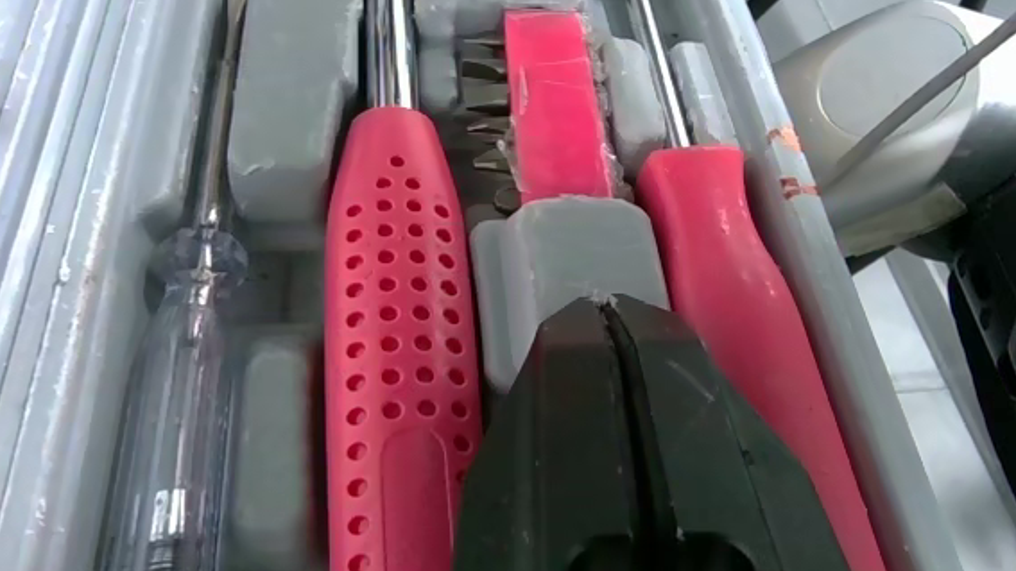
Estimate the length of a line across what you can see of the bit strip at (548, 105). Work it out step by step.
Physical size ≈ 2.3 cm
Edge pixels: (468, 122), (596, 96)
Size in the image = √((596 − 468)² + (122 − 96)²) = 131 px
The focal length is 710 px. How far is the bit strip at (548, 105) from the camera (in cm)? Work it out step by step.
Distance = focal length × physical size ÷ size in the image = 710 × 2.3 ÷ 131 = 12.5 cm
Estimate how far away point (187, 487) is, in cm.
8.9
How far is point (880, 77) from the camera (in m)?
0.25
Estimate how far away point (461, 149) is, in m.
0.12
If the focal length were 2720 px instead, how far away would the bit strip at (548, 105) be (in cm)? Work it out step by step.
Distance = focal length × physical size ÷ size in the image = 2720 × 2.3 ÷ 131 = 47.8 cm
